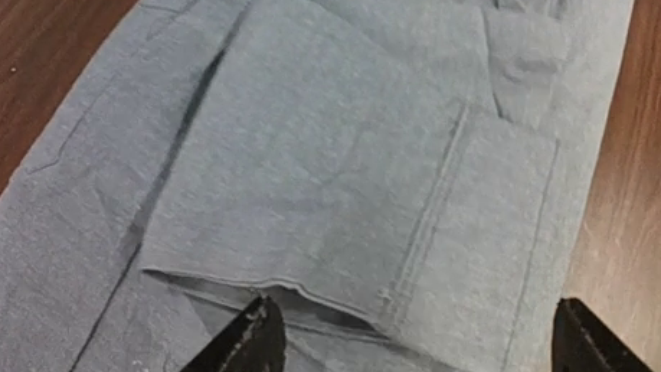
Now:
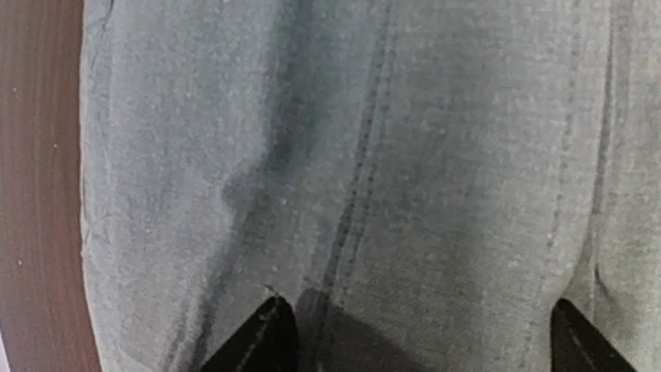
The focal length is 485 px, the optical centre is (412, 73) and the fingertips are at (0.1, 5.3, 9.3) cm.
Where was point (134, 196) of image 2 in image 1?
[222, 156]
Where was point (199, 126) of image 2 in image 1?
[310, 135]
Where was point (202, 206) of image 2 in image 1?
[292, 187]
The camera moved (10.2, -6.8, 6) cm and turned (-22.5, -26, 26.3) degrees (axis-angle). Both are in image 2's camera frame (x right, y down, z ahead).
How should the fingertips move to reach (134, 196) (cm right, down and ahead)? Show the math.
Match in image 1: (222, 156)
Lens distortion: too large to triangulate
Depth by eye: about 13.6 cm
Right of the camera: about -9.0 cm
Down from the camera: about 4.0 cm
From the fingertips = (right, down, depth) - fingertips = (-9.0, 4.0, 13.6) - (0.1, 5.3, 9.3) = (-9.1, -1.3, 4.3) cm
If I closed now, would that point be between the fingertips? no
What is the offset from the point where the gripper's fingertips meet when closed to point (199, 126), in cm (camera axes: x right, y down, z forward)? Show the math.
Match in image 1: (310, 135)
Lens distortion: noticeable, but triangulation still works here
Corrected for the turn = (310, 135) rotated by (22.5, 26, -26.3) degrees = (523, -68)
Disparity in x = 523 - 199 = 324 px
Pixels from centre = 523 - 412 = 111 px
Depth = (focal length * move right - pixels from centre * move ahead) / disparity = (485 * 10.2 - 111 * 6) / 324 = (4947 - 666) / 324 = 4281 / 324 = 13.2 cm
Right of the camera: about -6.2 cm
Down from the camera: about 1.5 cm
From the fingertips = (right, down, depth) - fingertips = (-6.2, 1.5, 13.2) - (0.1, 5.3, 9.3) = (-6.3, -3.8, 3.9) cm
If I closed now, would that point be between the fingertips? no
